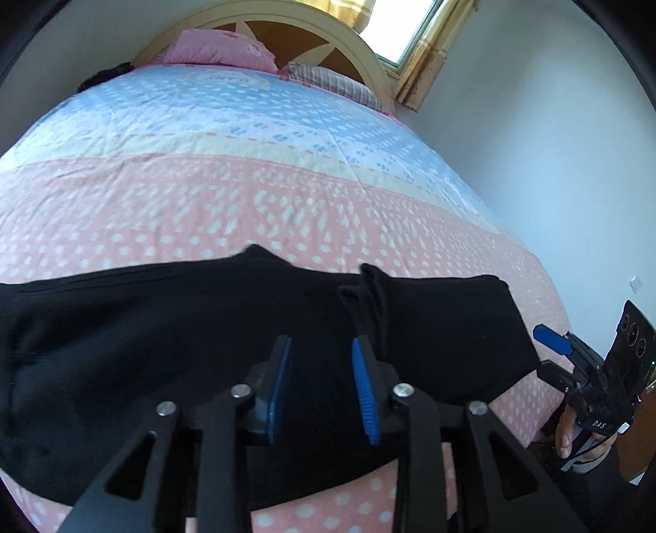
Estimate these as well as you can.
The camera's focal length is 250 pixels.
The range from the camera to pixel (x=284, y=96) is 67.3 cm.
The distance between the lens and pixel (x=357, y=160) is 45.7 cm.
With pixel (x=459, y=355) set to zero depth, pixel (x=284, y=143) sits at 17.5 cm.
